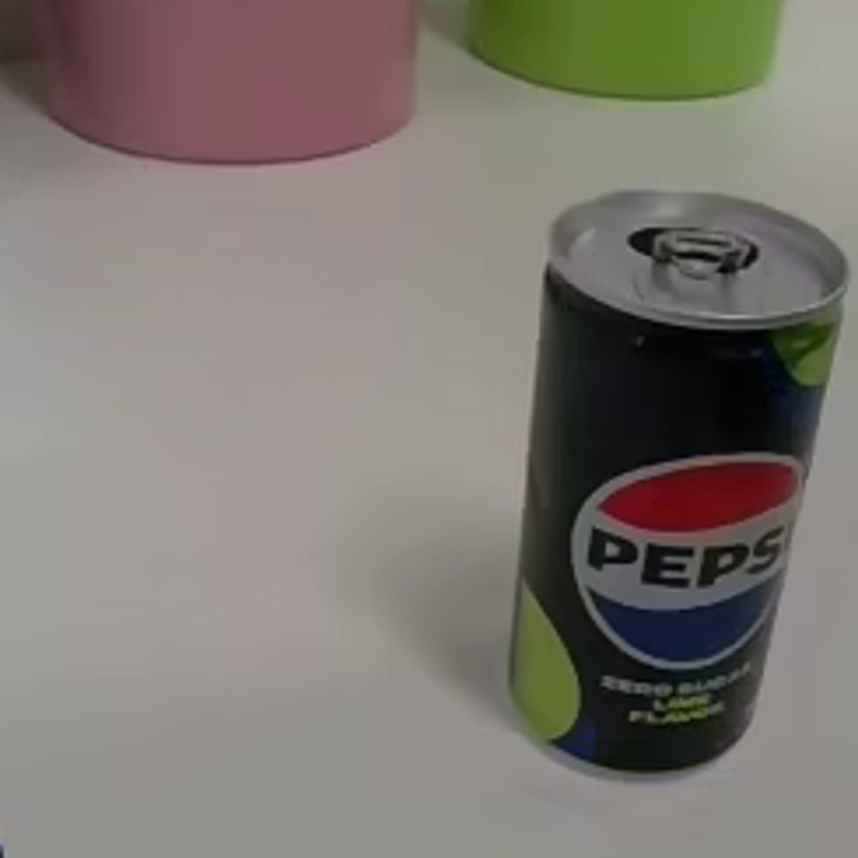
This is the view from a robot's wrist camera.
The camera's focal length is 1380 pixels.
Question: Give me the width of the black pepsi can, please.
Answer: 4.9 centimeters

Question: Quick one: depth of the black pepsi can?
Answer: 22.1 centimeters

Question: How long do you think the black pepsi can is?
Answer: 11.2 centimeters

